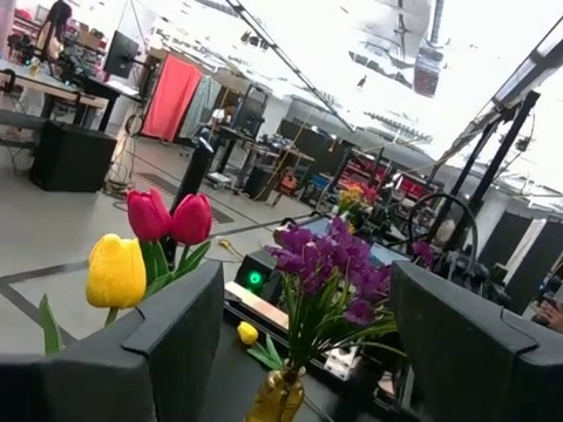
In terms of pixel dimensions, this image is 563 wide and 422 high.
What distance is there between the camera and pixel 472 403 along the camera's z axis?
0.230ft

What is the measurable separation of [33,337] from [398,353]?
167.3 cm

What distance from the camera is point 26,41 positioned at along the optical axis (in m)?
3.469

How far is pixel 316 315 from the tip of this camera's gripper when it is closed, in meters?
0.396

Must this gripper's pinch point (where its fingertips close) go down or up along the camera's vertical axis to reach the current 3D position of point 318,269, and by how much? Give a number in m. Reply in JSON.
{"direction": "down", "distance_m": 0.053}

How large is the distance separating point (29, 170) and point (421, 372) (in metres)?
4.080

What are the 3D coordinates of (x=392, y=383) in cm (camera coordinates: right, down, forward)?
(22.6, 35.3, 77.1)

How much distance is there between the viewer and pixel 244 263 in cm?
241.1

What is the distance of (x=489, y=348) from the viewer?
0.065m

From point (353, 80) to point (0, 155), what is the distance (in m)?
4.188

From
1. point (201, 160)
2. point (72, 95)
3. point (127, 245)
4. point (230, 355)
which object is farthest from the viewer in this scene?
point (72, 95)

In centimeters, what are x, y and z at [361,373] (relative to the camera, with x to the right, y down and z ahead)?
(16.5, 33.3, 77.6)

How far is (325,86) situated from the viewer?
5.285 metres

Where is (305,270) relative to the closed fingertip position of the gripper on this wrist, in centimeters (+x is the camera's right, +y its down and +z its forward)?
(2.1, 5.4, 36.9)

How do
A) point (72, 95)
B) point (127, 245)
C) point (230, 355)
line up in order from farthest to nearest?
point (72, 95), point (230, 355), point (127, 245)

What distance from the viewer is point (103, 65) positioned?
375.6 cm

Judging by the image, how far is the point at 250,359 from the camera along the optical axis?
72.6 centimetres

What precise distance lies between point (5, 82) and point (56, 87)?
0.367 m

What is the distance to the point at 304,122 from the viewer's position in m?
5.519

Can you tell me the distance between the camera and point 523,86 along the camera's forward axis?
2.511 metres

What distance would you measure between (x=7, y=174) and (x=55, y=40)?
1310 mm

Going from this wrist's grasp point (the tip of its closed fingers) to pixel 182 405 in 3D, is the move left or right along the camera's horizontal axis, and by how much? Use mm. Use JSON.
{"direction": "left", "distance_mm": 28}

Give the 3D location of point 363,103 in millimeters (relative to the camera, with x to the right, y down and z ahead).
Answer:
(1111, -1463, 5205)

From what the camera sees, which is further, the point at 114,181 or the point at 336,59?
the point at 336,59

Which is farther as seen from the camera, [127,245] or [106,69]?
[106,69]

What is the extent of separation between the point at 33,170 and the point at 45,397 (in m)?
3.943

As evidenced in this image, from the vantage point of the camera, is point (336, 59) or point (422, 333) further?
point (336, 59)
